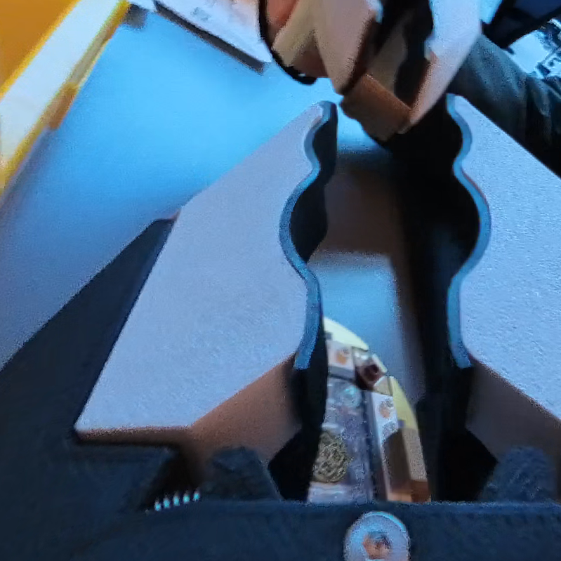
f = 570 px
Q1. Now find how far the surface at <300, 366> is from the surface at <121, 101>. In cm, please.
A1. 25.2 centimetres

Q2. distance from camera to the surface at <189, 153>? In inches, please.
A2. 11.7 inches

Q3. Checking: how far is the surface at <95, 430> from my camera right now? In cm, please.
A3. 7.5 centimetres

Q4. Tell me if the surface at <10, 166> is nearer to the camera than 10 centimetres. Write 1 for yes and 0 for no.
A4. 0

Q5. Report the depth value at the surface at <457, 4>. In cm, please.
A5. 17.6 centimetres

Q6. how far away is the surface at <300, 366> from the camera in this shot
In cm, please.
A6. 7.6 centimetres

